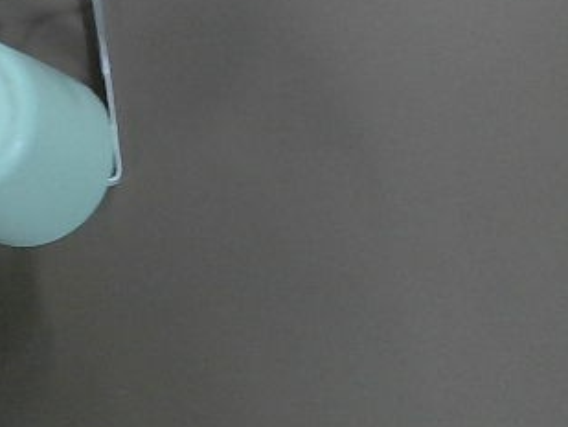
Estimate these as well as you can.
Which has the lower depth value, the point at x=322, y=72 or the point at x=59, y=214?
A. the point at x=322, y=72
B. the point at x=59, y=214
B

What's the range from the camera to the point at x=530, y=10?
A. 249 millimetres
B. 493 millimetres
B

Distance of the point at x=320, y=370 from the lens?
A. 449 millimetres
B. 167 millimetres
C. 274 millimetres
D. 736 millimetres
A

